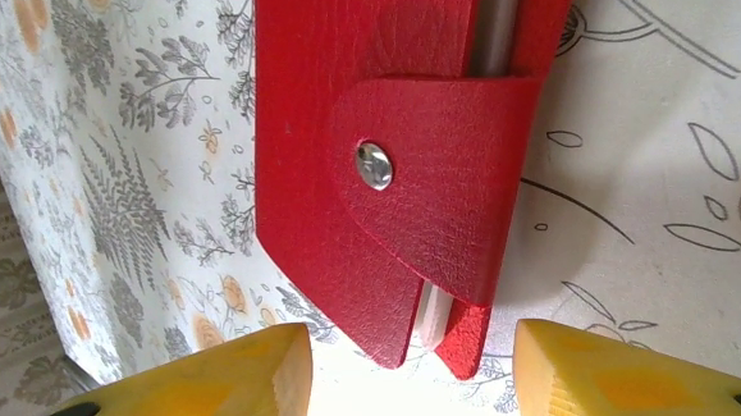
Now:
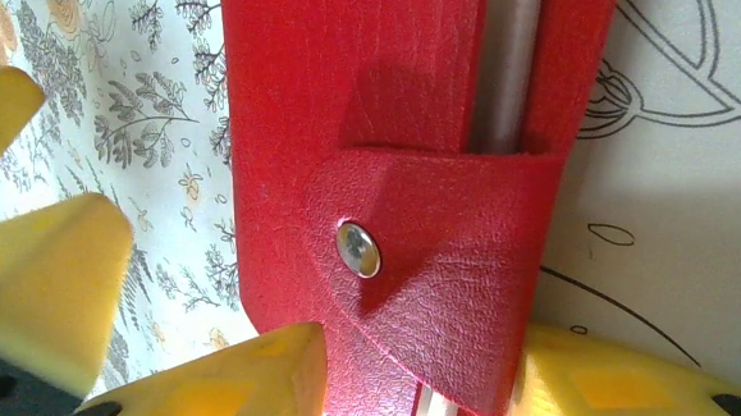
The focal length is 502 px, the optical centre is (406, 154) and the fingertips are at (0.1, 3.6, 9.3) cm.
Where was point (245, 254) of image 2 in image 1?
[265, 190]
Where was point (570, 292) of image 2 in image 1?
[532, 193]
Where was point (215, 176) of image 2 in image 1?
[233, 128]
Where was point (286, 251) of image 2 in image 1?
[305, 180]
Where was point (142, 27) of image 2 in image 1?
out of view
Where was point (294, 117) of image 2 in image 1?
[319, 57]
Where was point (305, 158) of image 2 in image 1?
[327, 91]
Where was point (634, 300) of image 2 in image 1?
[582, 193]
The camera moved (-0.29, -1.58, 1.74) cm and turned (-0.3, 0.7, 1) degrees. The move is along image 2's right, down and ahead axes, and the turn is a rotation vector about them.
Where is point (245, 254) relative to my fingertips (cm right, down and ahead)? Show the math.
Same point in image 1: (265, 190)
Lens distortion: small
Corrected for the turn = (265, 190) rotated by (0.3, -0.7, -1) degrees = (259, 190)
Disparity in y = 190 - 254 = -64 px
Pixels from centre = 190 - 154 = 36 px
Depth = (focal length * move down - pixels from centre * move ahead) / disparity = (502 * (-1.58) - 36 * 1.74) / (-64) = (-793.16 - 62.64) / (-64) = -855.8 / (-64) = 13.4 cm
Right of the camera = (x - centre x) * depth / focal length = (245 - 406) * 13.4 / 502 = -4.3 cm
Down from the camera = (y - centre y) * depth / focal length = (254 - 154) * 13.4 / 502 = 2.7 cm
Offset = (right, down, depth) - fingertips = (-4.3, 2.7, 13.4) - (0.1, 3.6, 9.3) = (-4.4, -0.9, 4.1) cm
Between the fingers? no
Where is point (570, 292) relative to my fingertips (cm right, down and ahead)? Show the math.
Same point in image 1: (532, 193)
Lens distortion: small
Corrected for the turn = (532, 193) rotated by (0.3, -0.7, -1) degrees = (526, 188)
Disparity in y = 188 - 292 = -104 px
Pixels from centre = 188 - 154 = 34 px
Depth = (focal length * move down - pixels from centre * move ahead) / disparity = (502 * (-1.58) - 34 * 1.74) / (-104) = (-793.16 - 59.16) / (-104) = -852.32 / (-104) = 8.2 cm
Right of the camera = (x - centre x) * depth / focal length = (570 - 406) * 8.2 / 502 = 2.7 cm
Down from the camera = (y - centre y) * depth / focal length = (292 - 154) * 8.2 / 502 = 2.3 cm
Offset = (right, down, depth) - fingertips = (2.7, 2.3, 8.2) - (0.1, 3.6, 9.3) = (2.6, -1.3, -1.1) cm
Between the fingers? maybe
